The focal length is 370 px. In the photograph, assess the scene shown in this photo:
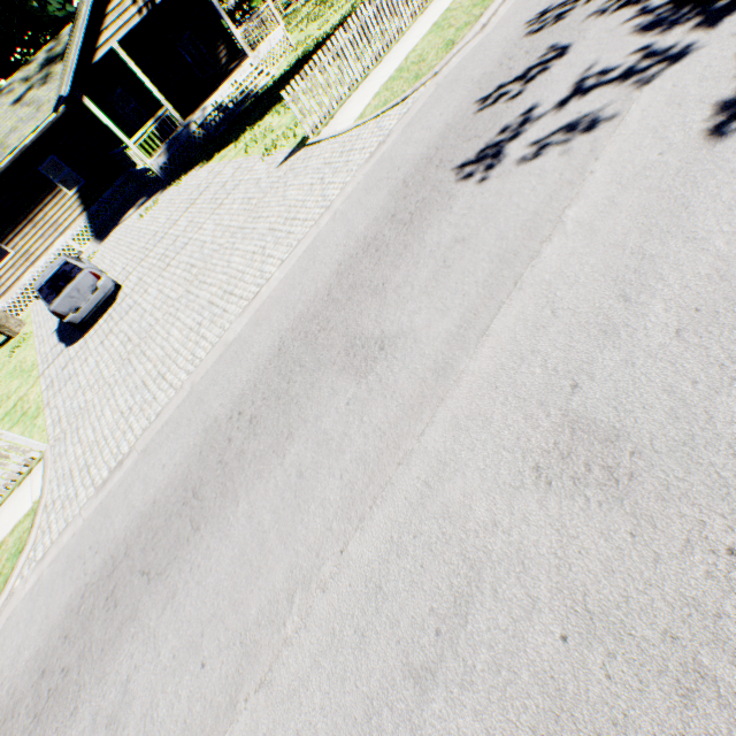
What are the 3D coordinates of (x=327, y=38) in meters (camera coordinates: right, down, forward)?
(-1.83, -14.80, 16.53)

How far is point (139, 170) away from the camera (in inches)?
719

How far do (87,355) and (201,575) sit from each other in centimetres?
918

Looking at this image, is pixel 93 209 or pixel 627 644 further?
pixel 93 209

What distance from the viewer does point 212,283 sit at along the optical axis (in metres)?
8.48

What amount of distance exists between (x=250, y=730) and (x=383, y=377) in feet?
11.3

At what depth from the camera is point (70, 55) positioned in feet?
45.6

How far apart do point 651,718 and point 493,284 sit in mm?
3676

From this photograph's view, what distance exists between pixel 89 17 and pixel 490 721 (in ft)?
75.6

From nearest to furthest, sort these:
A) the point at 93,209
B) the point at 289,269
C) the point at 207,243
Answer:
the point at 289,269 → the point at 207,243 → the point at 93,209

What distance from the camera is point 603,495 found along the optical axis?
2719 millimetres

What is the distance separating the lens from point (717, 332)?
289 cm

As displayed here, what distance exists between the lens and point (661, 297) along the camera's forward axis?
3238 mm

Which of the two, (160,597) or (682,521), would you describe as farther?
(160,597)

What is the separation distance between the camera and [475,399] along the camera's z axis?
3.64 m

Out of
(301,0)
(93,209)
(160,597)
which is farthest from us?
(301,0)

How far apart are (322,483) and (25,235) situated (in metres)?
23.6

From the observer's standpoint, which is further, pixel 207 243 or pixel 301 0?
pixel 301 0

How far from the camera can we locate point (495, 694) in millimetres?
2457

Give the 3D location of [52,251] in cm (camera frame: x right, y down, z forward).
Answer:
(-1658, -613, 1933)

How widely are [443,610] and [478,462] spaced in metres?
1.19

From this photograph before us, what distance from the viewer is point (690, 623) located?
7.16 feet

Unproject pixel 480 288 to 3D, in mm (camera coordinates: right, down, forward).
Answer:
(1326, -945, 4352)
